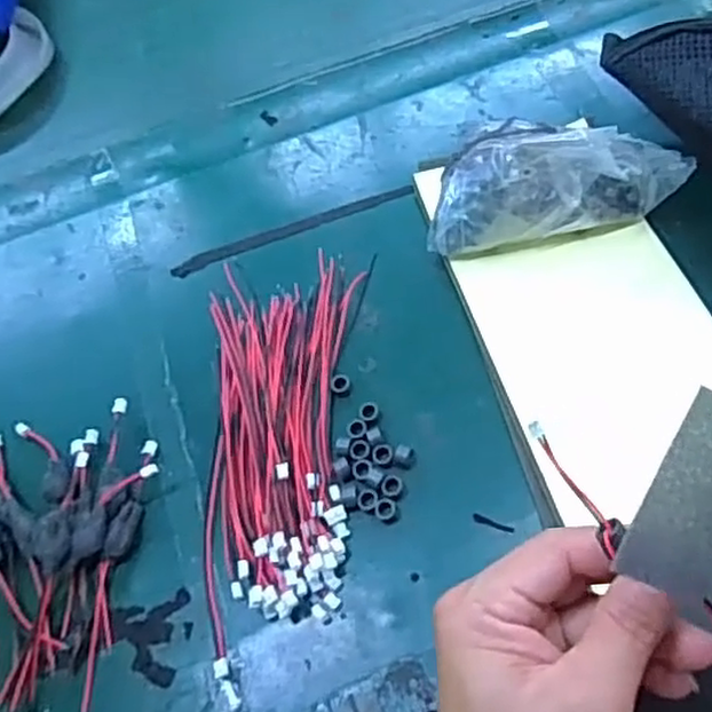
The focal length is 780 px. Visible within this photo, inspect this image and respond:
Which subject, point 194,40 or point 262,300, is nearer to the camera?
point 262,300

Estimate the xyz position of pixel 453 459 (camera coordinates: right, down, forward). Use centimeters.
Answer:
(5.1, 5.0, 40.2)

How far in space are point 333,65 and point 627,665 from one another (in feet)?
1.440

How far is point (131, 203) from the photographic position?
0.515m

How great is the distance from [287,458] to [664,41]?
0.975 ft

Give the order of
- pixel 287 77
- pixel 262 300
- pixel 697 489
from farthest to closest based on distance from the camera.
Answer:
pixel 287 77 > pixel 262 300 > pixel 697 489

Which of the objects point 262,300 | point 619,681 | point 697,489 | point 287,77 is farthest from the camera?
point 287,77

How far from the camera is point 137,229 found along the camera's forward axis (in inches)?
19.83

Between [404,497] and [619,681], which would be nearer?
[619,681]

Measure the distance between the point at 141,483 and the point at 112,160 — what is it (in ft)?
0.758

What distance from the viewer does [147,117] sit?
553 millimetres

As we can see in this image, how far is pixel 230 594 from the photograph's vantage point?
39.1 cm

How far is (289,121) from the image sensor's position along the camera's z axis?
1.718 feet

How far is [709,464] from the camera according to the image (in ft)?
0.724

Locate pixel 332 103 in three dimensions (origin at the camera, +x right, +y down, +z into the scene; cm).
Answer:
(-1.6, -17.6, 52.7)

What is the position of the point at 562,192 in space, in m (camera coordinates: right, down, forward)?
(0.116, -0.092, 0.416)

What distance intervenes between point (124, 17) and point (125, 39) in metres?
0.028

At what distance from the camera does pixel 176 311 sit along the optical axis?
471 mm

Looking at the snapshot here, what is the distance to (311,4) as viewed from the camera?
614 mm

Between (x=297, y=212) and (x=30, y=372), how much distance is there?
174mm

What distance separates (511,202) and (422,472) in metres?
0.151

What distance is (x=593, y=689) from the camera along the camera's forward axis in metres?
0.245

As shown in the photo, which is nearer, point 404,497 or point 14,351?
point 404,497
